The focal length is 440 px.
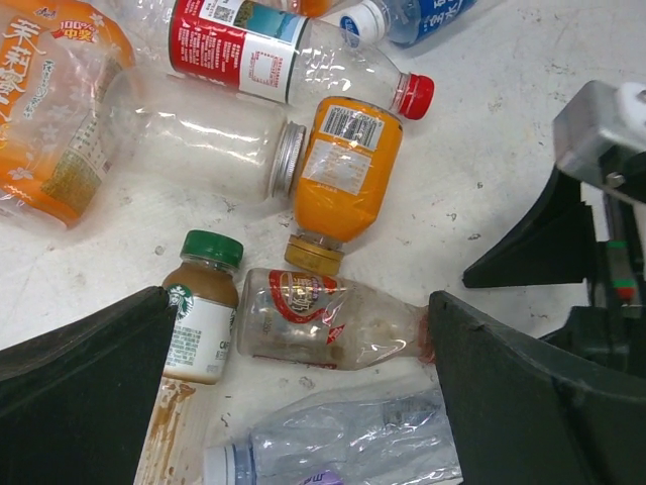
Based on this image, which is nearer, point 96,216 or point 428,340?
point 428,340

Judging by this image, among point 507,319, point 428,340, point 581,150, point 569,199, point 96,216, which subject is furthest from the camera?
point 507,319

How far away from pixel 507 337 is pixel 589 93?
0.131m

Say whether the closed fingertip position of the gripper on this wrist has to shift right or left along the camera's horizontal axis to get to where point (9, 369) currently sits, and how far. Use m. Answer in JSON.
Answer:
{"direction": "left", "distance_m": 0.047}

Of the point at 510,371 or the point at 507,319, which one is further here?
the point at 507,319

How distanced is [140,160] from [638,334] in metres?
0.296

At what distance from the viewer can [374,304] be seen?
0.284 metres

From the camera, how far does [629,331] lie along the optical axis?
196 mm

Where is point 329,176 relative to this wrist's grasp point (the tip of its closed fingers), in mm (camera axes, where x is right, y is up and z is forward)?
(13, 61, 132)

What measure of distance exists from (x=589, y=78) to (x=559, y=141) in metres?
0.278

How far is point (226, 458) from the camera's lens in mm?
259

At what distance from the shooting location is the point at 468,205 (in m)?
0.357

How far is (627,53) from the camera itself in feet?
1.348

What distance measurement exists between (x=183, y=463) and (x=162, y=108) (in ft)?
0.719

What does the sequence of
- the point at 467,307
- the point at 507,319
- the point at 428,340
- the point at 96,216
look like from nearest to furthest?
the point at 467,307 → the point at 428,340 → the point at 96,216 → the point at 507,319

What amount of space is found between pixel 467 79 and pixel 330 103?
16.7 cm

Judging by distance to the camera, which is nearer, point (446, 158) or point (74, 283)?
point (74, 283)

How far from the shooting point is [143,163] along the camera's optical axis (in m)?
0.290

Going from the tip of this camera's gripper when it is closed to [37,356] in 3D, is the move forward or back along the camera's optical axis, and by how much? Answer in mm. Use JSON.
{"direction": "back", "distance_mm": 66}

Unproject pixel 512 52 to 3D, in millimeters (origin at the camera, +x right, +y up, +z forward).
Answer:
(170, 171, 396)

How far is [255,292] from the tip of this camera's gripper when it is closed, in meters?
0.118

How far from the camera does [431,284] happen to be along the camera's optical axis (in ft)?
1.113

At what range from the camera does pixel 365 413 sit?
0.299m

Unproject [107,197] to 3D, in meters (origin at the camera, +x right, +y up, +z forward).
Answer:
(-0.162, 0.034, 0.323)

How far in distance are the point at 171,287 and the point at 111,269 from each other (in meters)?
0.074

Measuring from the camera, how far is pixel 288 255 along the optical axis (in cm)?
30.0

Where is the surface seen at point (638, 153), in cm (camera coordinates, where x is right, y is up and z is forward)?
(11.5, 3.3, 16.1)
